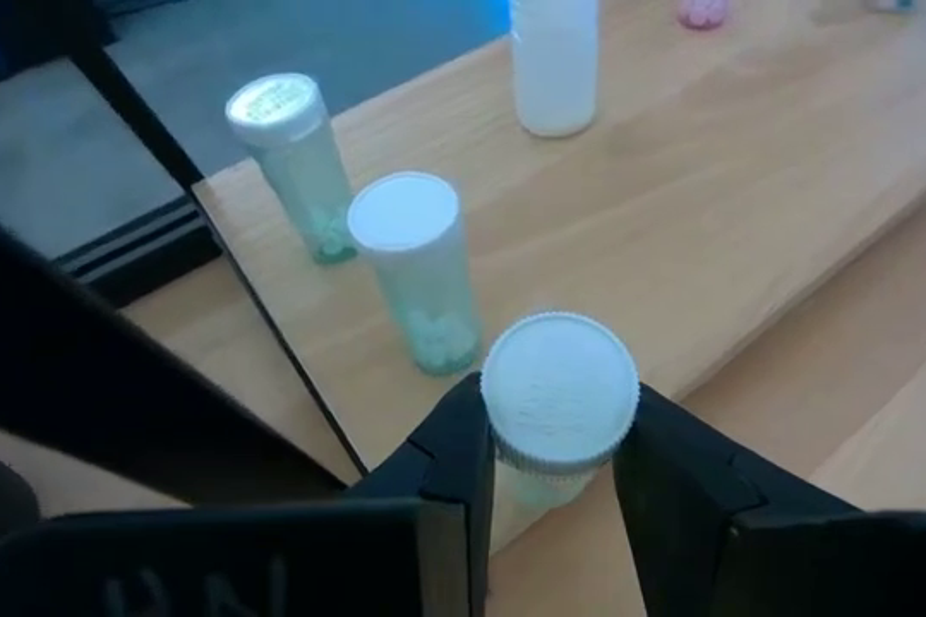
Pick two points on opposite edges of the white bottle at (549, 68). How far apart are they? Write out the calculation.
Real size ~ 3.3 cm
Edges: (513, 68), (597, 68)
Apparent size = 597 - 513 = 84 px
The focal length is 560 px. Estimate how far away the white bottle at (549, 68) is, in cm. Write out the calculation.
Distance from the camera = focal length * real size / apparent size = 560 * 3.3 / 84 = 22.0 cm
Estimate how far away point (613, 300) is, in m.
0.185
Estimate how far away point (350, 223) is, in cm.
13.2
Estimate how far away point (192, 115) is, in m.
1.842
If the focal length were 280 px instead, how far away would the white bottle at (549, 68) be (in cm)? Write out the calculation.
Distance from the camera = focal length * real size / apparent size = 280 * 3.3 / 84 = 11.0 cm
